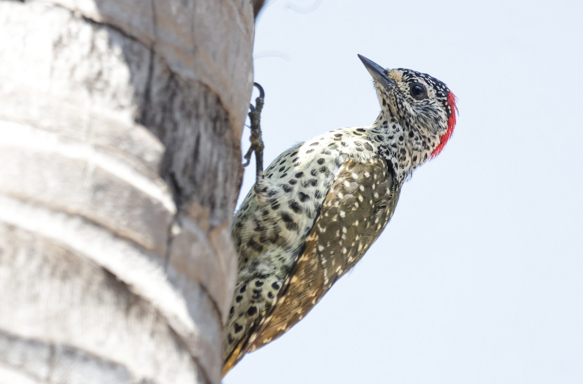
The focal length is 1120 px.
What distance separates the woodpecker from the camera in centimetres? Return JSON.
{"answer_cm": 47.5}
